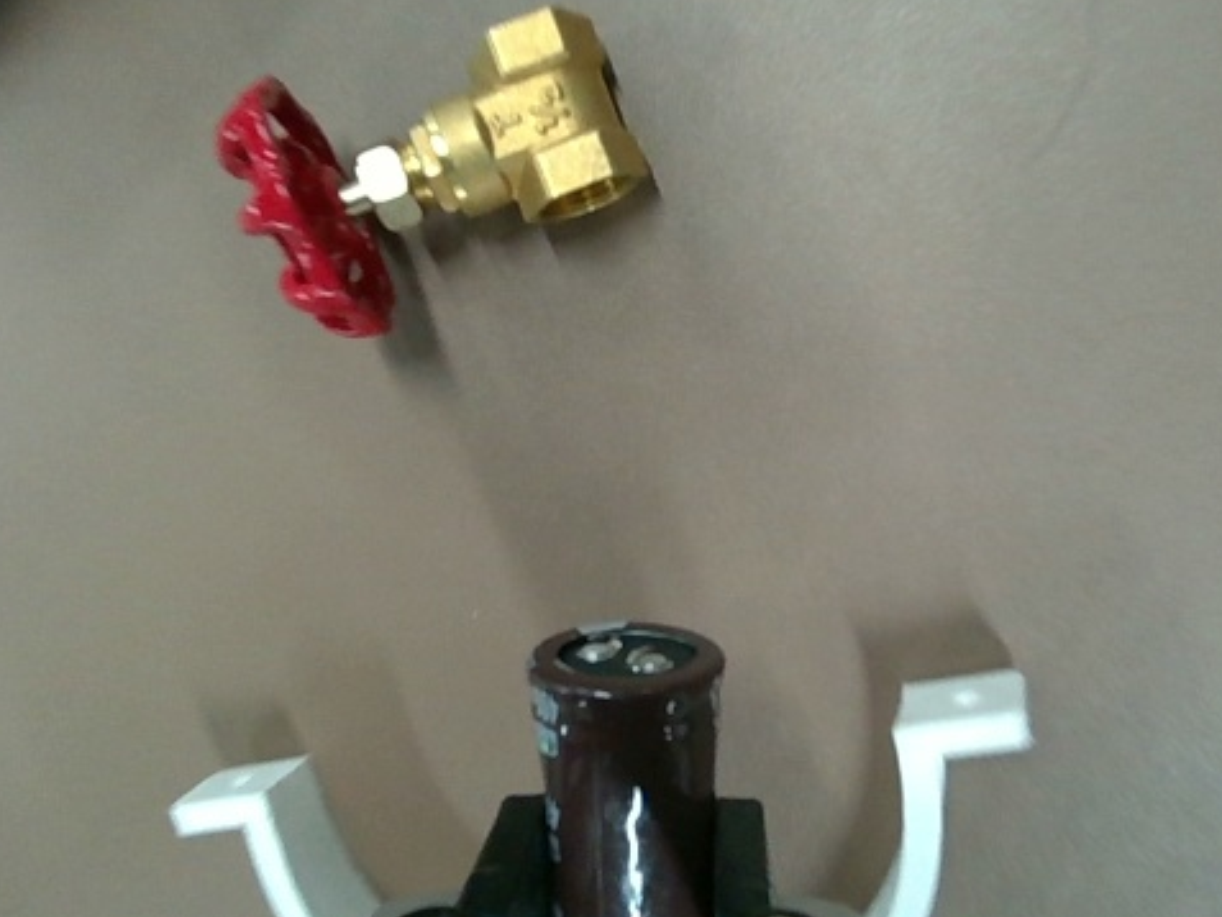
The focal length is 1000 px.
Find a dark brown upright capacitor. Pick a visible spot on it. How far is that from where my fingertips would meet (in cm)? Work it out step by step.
Where the fingertips would meet: at (629, 891), depth: about 16.4 cm
Dark brown upright capacitor: at (628, 736), depth: about 13.7 cm
Ahead = object depth - fingertip depth = 13.7 - 16.4 = -2.7 cm
Right of the fingertips: about 0.2 cm
Down from the fingertips: about -3.2 cm
Total distance = sqrt(ahead^2 + right^2 + down^2) = sqrt((-2.7)^2 + 0.2^2 + (-3.2)^2) = 4.2 cm
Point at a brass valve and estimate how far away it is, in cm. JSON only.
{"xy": [441, 160], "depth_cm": 19.3}
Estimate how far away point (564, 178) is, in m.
0.192
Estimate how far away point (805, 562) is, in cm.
21.8
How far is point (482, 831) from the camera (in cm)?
24.9
